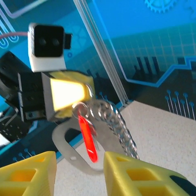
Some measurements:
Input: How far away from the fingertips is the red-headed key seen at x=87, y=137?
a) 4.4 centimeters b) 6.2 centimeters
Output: b) 6.2 centimeters
